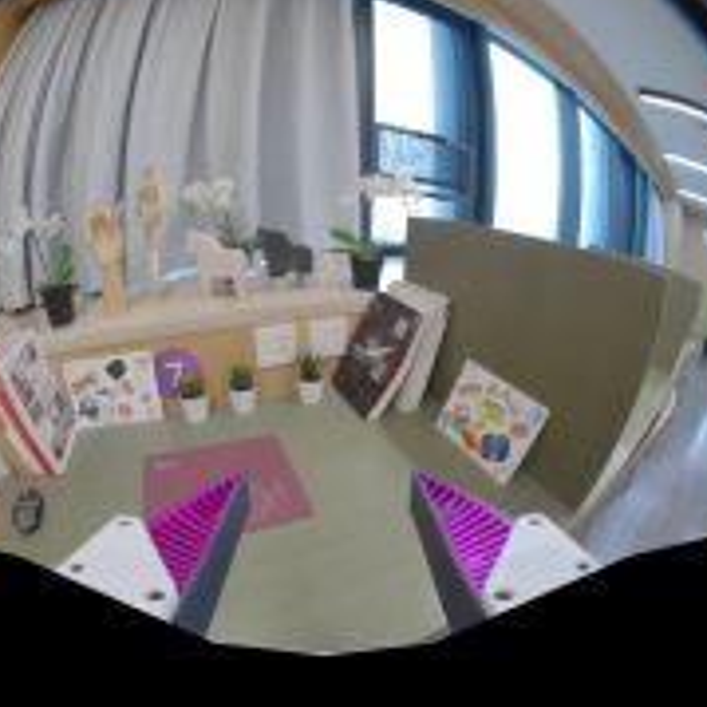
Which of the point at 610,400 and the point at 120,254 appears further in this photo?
the point at 120,254

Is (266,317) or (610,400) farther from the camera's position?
(266,317)

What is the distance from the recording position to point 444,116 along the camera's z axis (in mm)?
1274

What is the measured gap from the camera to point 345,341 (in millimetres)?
808

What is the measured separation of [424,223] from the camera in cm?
69.9

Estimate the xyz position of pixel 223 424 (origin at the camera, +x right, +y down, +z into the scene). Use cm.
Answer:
(-26.2, 14.7, 65.9)

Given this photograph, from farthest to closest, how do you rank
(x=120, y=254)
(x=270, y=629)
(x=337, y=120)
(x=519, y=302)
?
(x=337, y=120)
(x=120, y=254)
(x=519, y=302)
(x=270, y=629)

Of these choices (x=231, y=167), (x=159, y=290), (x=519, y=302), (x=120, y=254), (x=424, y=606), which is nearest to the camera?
(x=424, y=606)

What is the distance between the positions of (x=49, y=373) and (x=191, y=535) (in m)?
0.696

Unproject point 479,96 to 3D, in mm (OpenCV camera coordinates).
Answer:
(661, -1249, 1259)

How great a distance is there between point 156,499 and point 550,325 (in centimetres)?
68.0

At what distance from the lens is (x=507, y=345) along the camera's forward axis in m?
0.565

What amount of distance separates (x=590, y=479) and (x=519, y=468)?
0.160 metres

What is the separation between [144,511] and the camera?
0.423 m

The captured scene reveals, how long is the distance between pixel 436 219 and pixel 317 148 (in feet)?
1.784

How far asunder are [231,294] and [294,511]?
0.503 metres

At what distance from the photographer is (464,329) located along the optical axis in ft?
2.151

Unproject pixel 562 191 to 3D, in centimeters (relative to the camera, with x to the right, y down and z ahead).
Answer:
(145.7, -107.3, 183.2)

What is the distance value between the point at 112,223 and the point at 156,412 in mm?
409

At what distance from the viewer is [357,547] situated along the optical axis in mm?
427

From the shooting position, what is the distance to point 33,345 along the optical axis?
17.98 inches

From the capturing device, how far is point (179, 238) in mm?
911

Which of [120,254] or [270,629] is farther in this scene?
[120,254]
